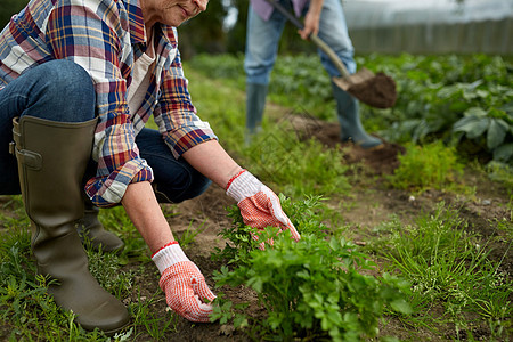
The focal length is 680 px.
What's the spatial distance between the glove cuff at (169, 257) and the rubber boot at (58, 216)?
0.8 feet.

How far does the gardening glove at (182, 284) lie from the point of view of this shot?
4.1 feet.

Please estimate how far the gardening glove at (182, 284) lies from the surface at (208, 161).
1.1 feet.

